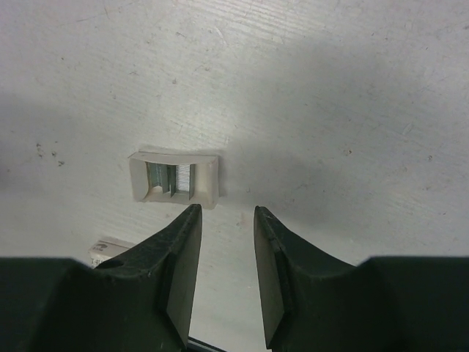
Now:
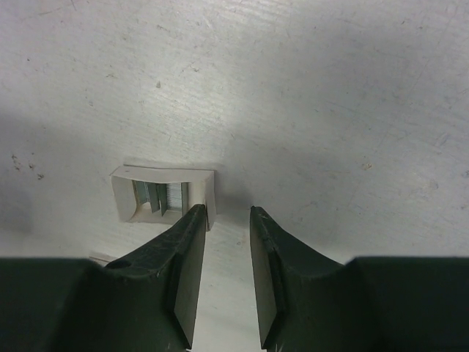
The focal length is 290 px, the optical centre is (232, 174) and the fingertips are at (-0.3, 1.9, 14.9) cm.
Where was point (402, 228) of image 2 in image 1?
[379, 207]
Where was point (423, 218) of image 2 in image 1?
[395, 198]
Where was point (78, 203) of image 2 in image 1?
[94, 188]
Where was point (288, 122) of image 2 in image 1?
[282, 114]
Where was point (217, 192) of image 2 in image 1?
[221, 175]
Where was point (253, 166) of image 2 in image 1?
[252, 152]
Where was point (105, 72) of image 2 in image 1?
[128, 70]
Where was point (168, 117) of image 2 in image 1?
[180, 109]
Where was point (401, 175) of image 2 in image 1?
[376, 160]
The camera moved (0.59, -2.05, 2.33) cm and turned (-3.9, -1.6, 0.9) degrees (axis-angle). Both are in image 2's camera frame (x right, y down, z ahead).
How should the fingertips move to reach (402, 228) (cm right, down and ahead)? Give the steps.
In image 1: (379, 207)
Lens distortion: small
With the camera's turn undone = (379, 207) rotated by (3.9, 1.6, -0.9) degrees = (389, 185)
Disparity in y = 185 - 228 = -43 px
Pixels from centre = 185 - 174 = 11 px
Depth = (focal length × move down - pixels from centre × move ahead) / disparity = (290 × (-2.05) - 11 × 2.33) / (-43) = (-594.5 - 25.63) / (-43) = -620.13 / (-43) = 14.4 cm
Right of the camera = (x - centre x) × depth / focal length = (402 - 232) × 14.4 / 290 = 8.4 cm
Down from the camera = (y - centre y) × depth / focal length = (228 - 174) × 14.4 / 290 = 2.7 cm
From the fingertips = (right, down, depth) - fingertips = (8.4, 2.7, 14.4) - (-0.3, 1.9, 14.9) = (8.7, 0.8, -0.5) cm
Between the fingers? no
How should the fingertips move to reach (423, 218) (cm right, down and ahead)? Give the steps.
In image 1: (395, 198)
Lens distortion: small
With the camera's turn undone = (395, 198) rotated by (3.9, 1.6, -0.9) degrees = (406, 176)
Disparity in y = 176 - 218 = -42 px
Pixels from centre = 176 - 174 = 2 px
Depth = (focal length × move down - pixels from centre × move ahead) / disparity = (290 × (-2.05) - 2 × 2.33) / (-42) = (-594.5 - 4.66) / (-42) = -599.16 / (-42) = 14.3 cm
Right of the camera = (x - centre x) × depth / focal length = (423 - 232) × 14.3 / 290 = 9.4 cm
Down from the camera = (y - centre y) × depth / focal length = (218 - 174) × 14.3 / 290 = 2.2 cm
From the fingertips = (right, down, depth) - fingertips = (9.4, 2.2, 14.3) - (-0.3, 1.9, 14.9) = (9.7, 0.3, -0.6) cm
Between the fingers? no
